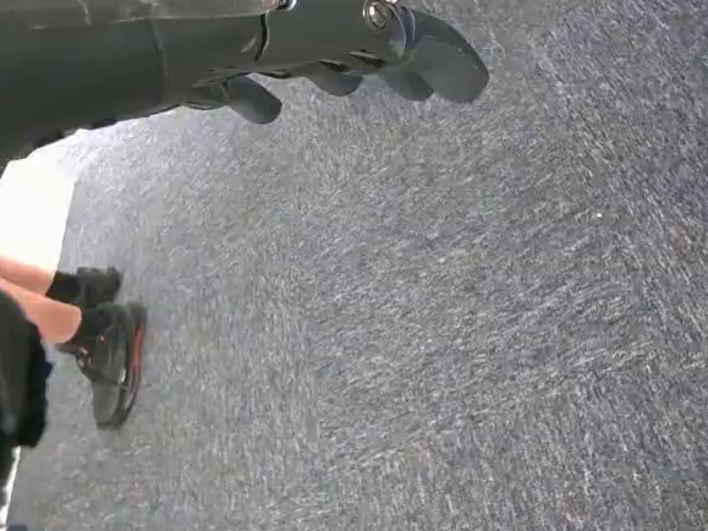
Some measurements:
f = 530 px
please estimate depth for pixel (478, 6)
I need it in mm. Close to 761 millimeters.
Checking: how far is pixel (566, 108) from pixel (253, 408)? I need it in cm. 58.7 centimeters
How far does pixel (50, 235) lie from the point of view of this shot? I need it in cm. The depth is 148.4 centimeters.
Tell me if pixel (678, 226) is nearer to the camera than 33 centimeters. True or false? False
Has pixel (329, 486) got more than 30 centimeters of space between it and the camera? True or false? True
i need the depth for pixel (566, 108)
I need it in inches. 23.6 inches from the camera.
